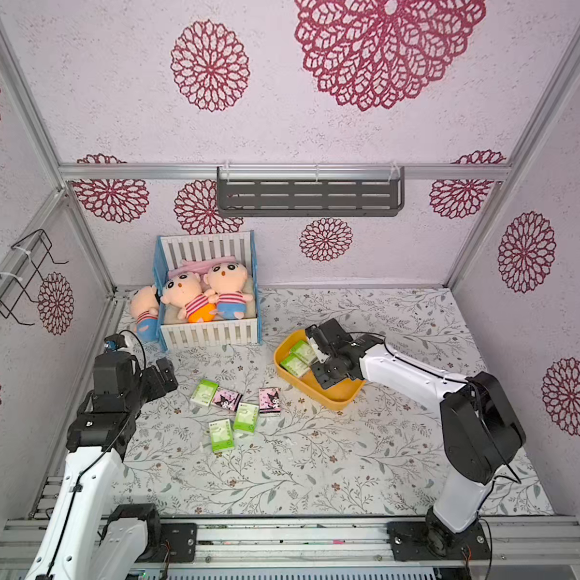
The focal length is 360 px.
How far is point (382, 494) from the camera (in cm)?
82.2
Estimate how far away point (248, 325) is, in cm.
102.7
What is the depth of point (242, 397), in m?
0.968
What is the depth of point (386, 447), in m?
0.893
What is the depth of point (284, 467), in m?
0.862
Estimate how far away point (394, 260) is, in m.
1.220
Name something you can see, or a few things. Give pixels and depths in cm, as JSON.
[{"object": "plush doll orange shorts", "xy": [186, 293], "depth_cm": 103.7}, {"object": "blue white toy crib", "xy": [206, 283], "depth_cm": 107.0}, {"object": "aluminium base rail", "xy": [225, 543], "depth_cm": 76.8}, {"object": "plush doll blue shorts", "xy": [226, 282], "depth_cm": 104.9}, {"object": "pink pillow in crib", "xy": [199, 266], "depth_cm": 115.2}, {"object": "plush doll outside crib", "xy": [143, 300], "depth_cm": 108.6}]
